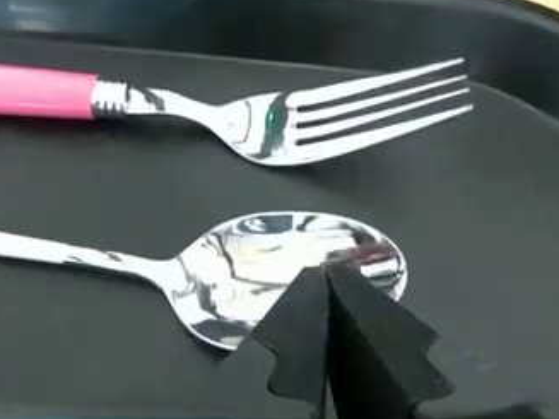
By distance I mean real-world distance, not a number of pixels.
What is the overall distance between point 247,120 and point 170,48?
0.042 m

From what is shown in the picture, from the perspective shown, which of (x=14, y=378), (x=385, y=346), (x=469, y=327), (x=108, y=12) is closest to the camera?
(x=385, y=346)

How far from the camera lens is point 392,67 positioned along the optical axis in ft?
0.588

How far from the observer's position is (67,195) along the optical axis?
14.1 cm

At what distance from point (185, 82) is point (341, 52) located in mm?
51

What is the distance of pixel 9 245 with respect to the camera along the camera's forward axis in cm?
13.0

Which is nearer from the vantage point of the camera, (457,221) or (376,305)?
(376,305)

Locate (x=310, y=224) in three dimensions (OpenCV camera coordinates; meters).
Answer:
(0.008, 0.004, 0.137)

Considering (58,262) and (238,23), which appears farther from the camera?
(238,23)

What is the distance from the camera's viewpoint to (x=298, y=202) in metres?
0.150

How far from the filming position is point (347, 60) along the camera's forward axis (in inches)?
7.00

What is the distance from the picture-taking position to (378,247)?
0.136m

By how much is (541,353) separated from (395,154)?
0.213 feet

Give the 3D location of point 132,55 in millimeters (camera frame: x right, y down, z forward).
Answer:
(-47, -49, 171)

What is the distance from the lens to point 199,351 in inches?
4.95

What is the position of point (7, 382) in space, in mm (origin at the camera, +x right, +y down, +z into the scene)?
(-58, 37, 117)

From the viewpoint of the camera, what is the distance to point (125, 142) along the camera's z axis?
0.152 meters

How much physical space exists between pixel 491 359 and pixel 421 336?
0.071 m

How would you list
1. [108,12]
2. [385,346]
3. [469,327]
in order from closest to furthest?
[385,346], [469,327], [108,12]

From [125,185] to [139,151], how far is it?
0.46 inches

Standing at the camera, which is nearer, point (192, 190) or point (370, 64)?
point (192, 190)

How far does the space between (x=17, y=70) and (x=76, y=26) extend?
2.8 centimetres

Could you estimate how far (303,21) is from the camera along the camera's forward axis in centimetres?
17.0
